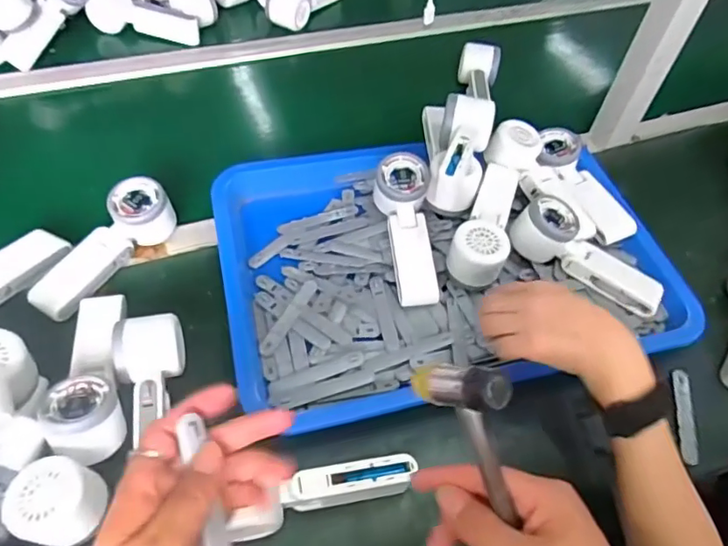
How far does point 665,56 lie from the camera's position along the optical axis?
0.676 meters

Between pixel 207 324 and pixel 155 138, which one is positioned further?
pixel 155 138

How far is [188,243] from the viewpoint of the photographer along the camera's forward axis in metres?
0.626

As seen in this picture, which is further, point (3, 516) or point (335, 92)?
point (335, 92)

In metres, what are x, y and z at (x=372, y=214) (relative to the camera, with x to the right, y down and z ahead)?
(0.010, -0.069, 0.658)

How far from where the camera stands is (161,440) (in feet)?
1.020

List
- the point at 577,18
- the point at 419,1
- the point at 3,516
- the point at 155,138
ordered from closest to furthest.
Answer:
1. the point at 3,516
2. the point at 577,18
3. the point at 155,138
4. the point at 419,1

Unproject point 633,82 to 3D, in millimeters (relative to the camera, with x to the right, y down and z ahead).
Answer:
(348, -246, 714)

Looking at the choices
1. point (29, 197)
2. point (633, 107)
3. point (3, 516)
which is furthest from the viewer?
point (29, 197)

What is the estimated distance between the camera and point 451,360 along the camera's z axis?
0.533m

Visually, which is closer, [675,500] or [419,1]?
[675,500]

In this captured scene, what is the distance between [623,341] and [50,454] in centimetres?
47.3

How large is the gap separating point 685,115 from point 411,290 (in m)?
0.531

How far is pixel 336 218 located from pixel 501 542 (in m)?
0.410

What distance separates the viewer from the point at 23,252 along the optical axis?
0.573 m

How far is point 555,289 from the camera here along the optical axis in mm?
475

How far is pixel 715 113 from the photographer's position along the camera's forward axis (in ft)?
2.597

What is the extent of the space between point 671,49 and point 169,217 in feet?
2.053

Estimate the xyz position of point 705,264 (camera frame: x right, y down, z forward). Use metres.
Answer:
(0.410, -0.010, 0.664)

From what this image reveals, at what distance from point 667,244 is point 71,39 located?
36.46 inches

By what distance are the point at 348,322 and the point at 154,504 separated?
0.304m

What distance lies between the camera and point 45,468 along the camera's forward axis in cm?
42.4

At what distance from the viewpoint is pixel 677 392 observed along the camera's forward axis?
554 millimetres
